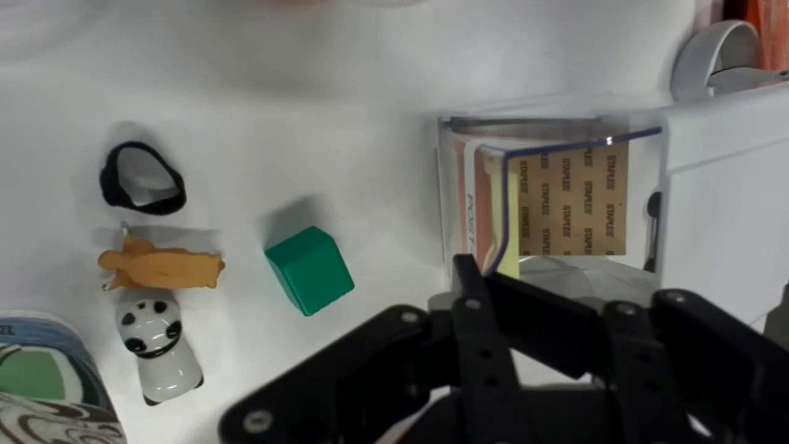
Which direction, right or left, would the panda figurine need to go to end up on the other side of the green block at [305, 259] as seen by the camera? right
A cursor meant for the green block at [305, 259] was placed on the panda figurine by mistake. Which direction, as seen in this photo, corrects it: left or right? right
